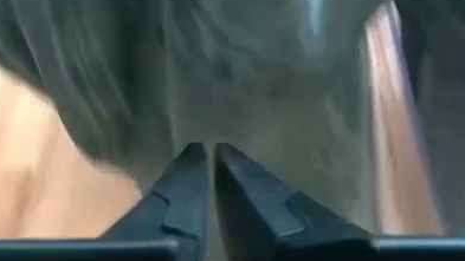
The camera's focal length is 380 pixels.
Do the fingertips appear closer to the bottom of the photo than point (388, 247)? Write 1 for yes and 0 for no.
0.

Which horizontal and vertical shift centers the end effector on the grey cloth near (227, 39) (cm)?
Right: 0.4 cm, then up: 2.9 cm.

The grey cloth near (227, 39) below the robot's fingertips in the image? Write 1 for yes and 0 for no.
0.

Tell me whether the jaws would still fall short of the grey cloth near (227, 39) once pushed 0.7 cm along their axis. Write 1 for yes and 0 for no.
1

